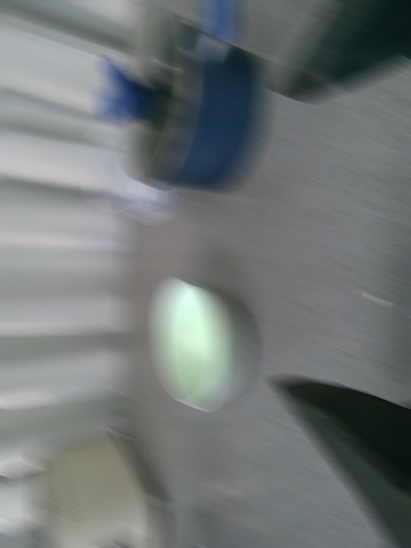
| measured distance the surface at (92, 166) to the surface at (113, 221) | 12.0 cm |
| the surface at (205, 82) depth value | 30.9 cm |
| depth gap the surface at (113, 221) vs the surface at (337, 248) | 47.3 cm |
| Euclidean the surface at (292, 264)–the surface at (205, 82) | 18.4 cm |
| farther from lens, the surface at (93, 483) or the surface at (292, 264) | the surface at (93, 483) |
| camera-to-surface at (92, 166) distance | 69.4 cm |
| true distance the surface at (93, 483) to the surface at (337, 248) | 58.9 cm |
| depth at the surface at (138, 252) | 68.3 cm |
